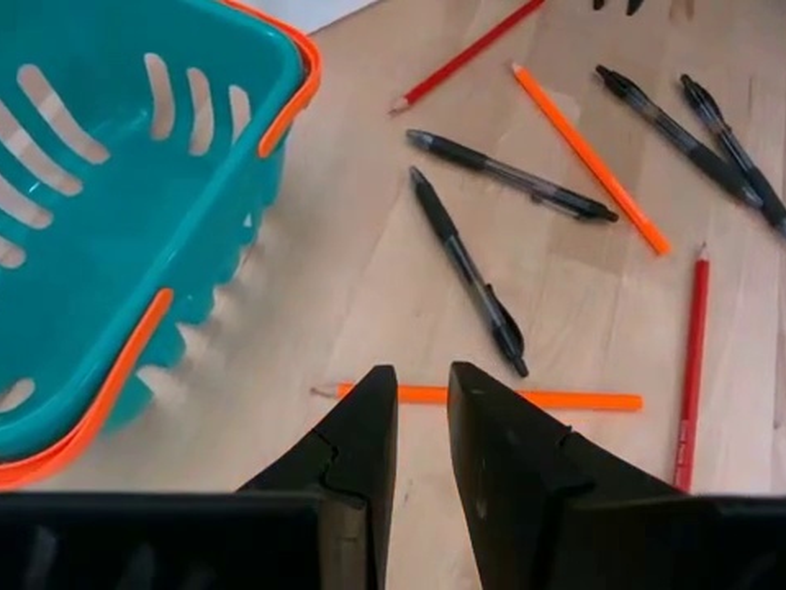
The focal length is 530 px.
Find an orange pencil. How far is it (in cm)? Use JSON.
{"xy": [529, 84], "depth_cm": 36.6}
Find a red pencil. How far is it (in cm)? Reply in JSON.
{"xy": [449, 68], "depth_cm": 37.0}
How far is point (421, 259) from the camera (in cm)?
30.8
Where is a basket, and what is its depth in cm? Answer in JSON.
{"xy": [46, 226], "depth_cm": 29.8}
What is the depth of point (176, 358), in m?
0.264
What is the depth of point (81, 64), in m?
0.292
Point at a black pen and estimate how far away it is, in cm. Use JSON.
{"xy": [505, 328], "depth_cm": 28.7}
